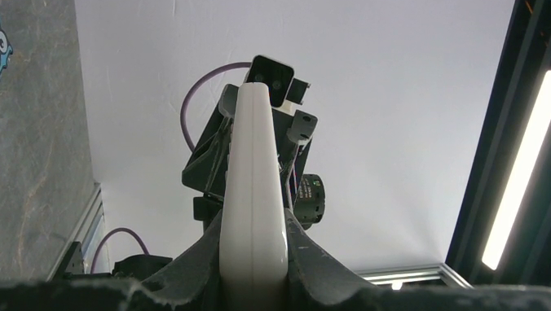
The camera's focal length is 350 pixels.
| closest between the point at 192,55 and the point at 533,173 | The point at 192,55. |
| distance between the point at 361,127 and the point at 88,22 | 60 centimetres. |
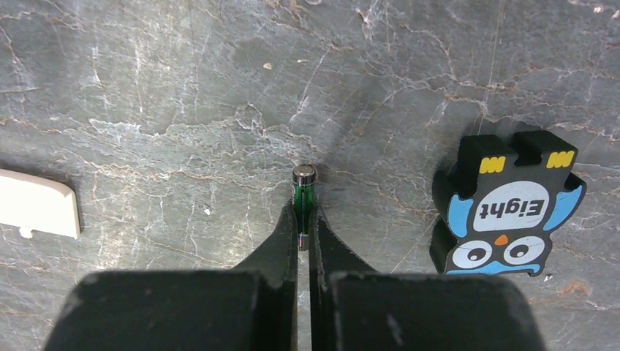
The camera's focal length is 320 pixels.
| distance between the point at 39,302 and the point at 300,129 | 19 centimetres. |
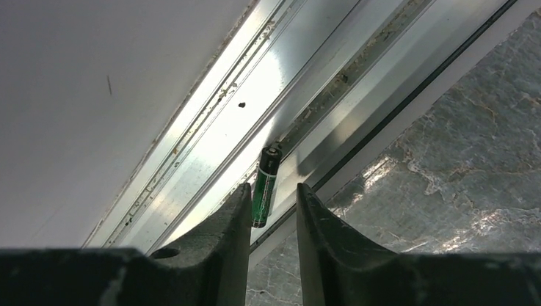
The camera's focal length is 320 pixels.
| distance between the point at 239,282 and the point at 504,131 | 11 centimetres. |
